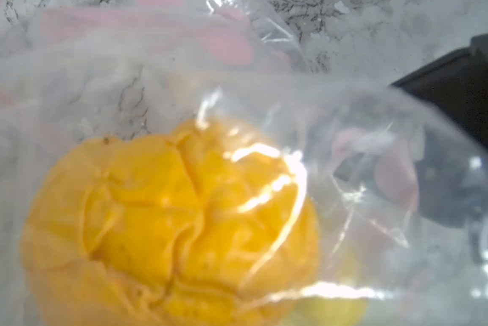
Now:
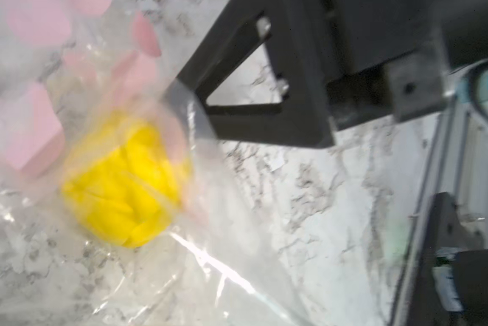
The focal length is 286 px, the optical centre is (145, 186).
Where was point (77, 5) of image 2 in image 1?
[223, 48]
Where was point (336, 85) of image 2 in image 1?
moved
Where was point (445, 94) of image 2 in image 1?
moved
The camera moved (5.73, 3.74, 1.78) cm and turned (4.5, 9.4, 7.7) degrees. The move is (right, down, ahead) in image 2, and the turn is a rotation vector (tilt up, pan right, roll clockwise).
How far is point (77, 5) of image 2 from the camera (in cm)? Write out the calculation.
Same point in image 1: (223, 48)
Lens distortion: small, but non-square pixels can throw off triangulation
Estimated depth ≈ 19.8 cm
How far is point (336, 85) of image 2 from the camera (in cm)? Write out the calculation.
Same point in image 1: it moved, so can't triangulate
Estimated depth ≈ 10.1 cm
